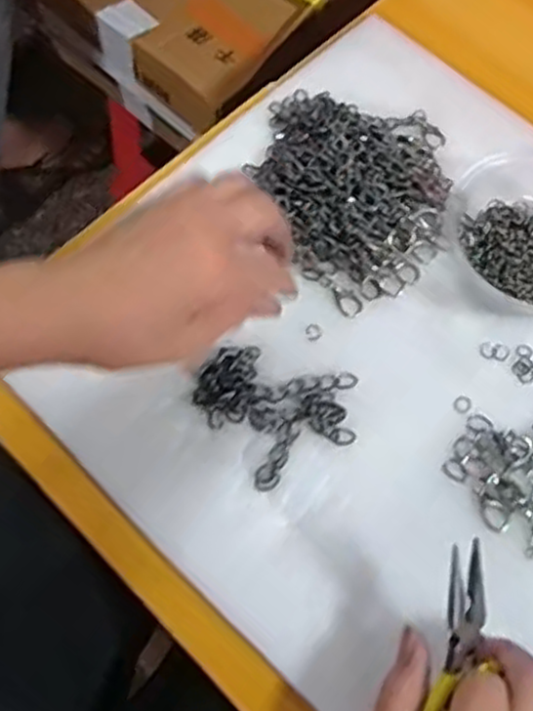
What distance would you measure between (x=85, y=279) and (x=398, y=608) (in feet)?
0.805

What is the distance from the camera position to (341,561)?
441mm

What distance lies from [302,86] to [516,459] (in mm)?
303

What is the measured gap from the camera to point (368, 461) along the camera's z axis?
1.491 feet

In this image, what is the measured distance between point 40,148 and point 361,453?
875mm

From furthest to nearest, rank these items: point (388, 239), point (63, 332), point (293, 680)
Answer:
point (388, 239) → point (293, 680) → point (63, 332)

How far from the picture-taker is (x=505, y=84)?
620mm

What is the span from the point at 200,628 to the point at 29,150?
89.3 cm

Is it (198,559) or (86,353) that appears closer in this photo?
(86,353)

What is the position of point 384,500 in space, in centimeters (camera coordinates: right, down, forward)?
(7.0, 8.3, 44.7)

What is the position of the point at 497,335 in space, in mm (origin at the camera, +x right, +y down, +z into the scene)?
(151, -15, 476)

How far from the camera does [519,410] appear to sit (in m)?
0.461

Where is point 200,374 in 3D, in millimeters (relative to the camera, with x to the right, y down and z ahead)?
(-39, 9, 465)

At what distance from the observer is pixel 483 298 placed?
0.483 metres

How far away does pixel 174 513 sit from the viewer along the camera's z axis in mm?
450

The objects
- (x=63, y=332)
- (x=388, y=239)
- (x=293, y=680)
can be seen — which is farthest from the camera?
(x=388, y=239)

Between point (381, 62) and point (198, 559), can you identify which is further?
point (381, 62)

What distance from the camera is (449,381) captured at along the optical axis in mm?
468

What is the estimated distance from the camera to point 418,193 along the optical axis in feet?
1.630

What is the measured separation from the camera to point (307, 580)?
0.441 m

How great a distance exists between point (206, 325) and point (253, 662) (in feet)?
0.624

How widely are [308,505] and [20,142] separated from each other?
0.898 metres
